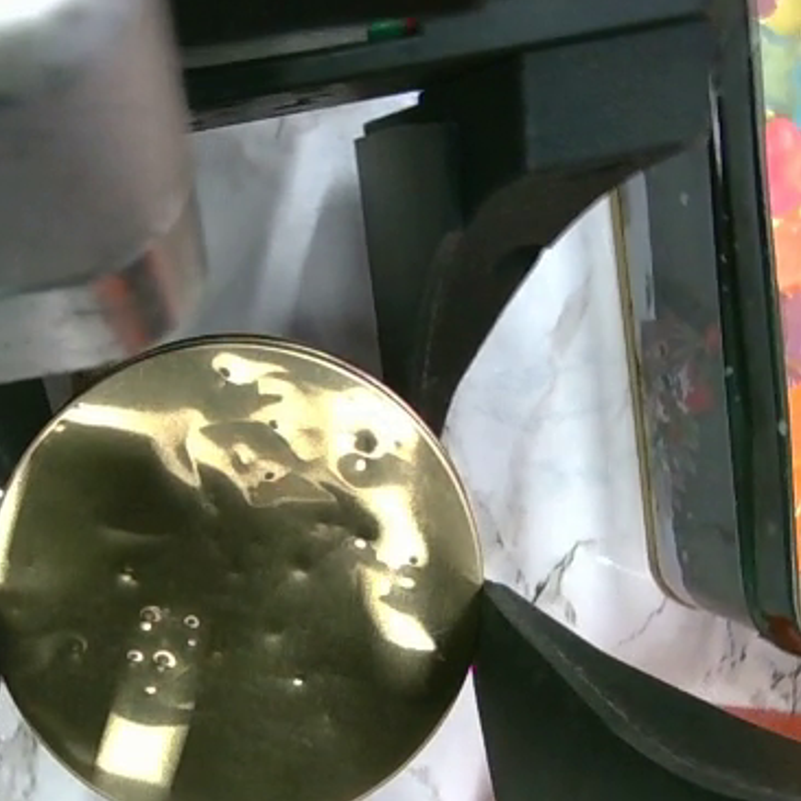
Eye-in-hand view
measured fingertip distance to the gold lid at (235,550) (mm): 16
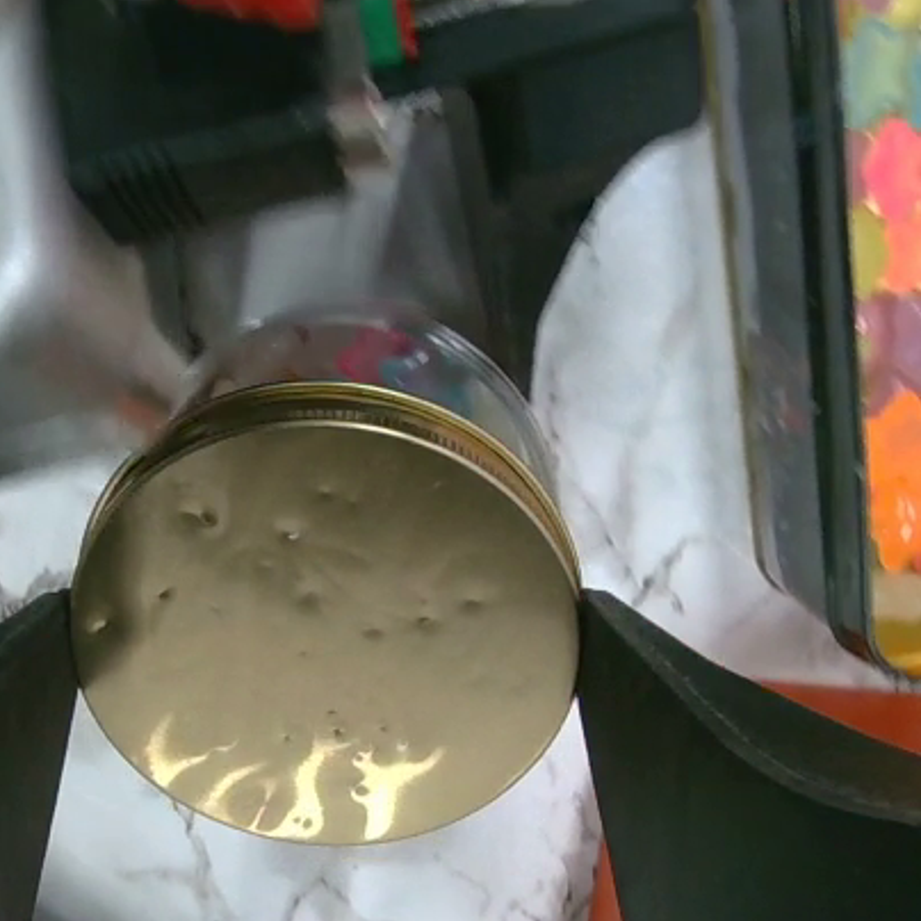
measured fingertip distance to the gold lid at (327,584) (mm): 14
